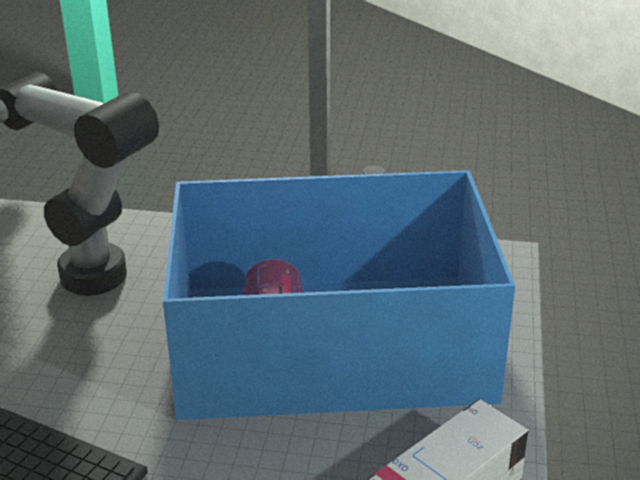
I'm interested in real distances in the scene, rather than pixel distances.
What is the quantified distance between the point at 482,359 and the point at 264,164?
2.380m

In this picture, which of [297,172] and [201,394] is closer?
[201,394]

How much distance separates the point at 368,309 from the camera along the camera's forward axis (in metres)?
1.075

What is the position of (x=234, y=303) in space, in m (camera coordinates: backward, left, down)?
(-1.059, 0.092, 0.068)

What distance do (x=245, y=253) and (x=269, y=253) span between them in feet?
0.106

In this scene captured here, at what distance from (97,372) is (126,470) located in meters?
0.193

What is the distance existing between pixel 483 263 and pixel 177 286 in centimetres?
37.1

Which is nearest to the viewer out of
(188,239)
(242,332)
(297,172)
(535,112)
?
(242,332)

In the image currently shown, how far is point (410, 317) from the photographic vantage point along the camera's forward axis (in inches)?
42.69

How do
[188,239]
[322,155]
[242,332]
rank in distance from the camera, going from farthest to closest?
1. [322,155]
2. [188,239]
3. [242,332]

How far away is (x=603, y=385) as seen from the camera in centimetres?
245.5

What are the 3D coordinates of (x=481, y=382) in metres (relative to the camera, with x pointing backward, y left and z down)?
(-1.142, -0.187, 0.165)

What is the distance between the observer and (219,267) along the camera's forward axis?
1.339 metres

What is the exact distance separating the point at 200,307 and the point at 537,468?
40.5 cm

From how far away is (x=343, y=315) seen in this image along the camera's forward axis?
3.533 feet

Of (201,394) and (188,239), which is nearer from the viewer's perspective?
(201,394)

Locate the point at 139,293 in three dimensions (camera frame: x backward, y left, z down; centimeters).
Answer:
(-135.5, 24.7, 7.3)

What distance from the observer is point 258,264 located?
4.055 ft

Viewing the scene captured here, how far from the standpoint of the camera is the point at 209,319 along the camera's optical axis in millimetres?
1068

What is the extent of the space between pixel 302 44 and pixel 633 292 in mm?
2115

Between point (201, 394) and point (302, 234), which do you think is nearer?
point (201, 394)

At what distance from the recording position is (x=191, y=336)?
1.079m

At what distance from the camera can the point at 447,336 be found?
110.2 centimetres
